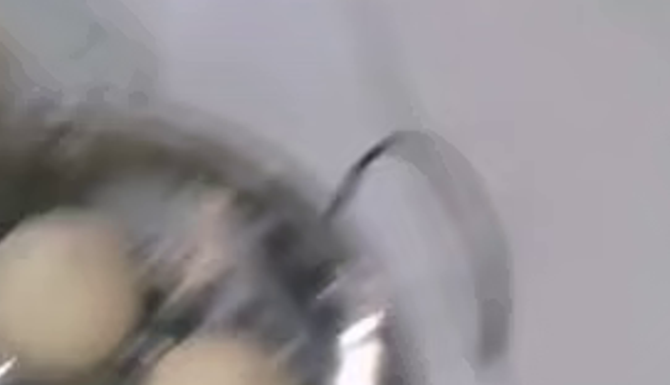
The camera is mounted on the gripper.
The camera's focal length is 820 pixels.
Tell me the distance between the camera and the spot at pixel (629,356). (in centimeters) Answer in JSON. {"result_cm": 45.2}
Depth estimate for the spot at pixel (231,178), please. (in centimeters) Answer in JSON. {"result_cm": 40.1}
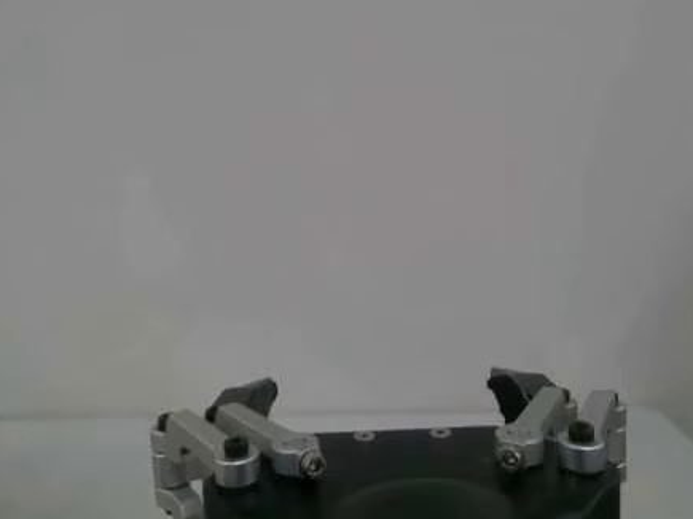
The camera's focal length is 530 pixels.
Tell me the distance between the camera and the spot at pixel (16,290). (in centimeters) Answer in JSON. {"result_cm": 55.6}
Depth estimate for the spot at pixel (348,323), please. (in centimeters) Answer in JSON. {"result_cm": 53.6}
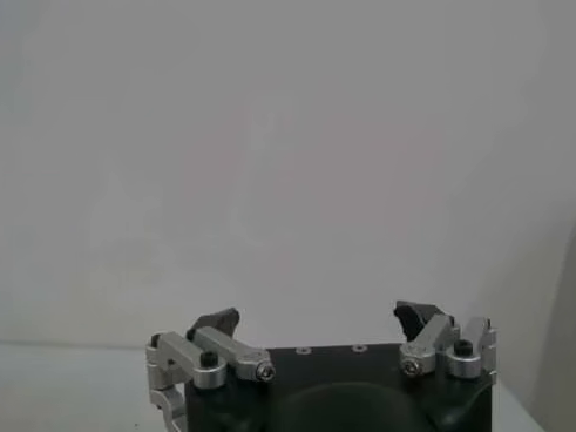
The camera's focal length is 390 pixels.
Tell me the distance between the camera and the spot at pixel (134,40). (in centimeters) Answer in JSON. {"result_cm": 47.4}
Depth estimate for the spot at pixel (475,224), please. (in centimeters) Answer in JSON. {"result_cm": 49.3}
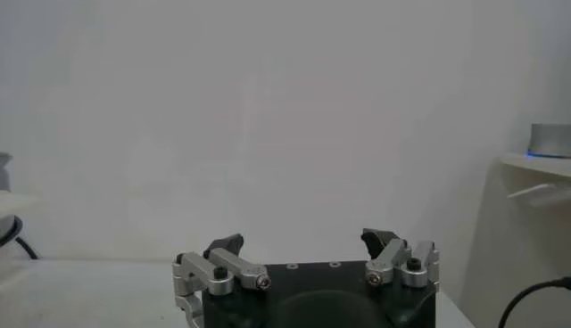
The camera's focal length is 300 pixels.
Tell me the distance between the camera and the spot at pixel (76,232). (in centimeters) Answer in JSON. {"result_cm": 53.6}
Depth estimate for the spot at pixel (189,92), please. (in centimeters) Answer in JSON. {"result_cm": 48.5}
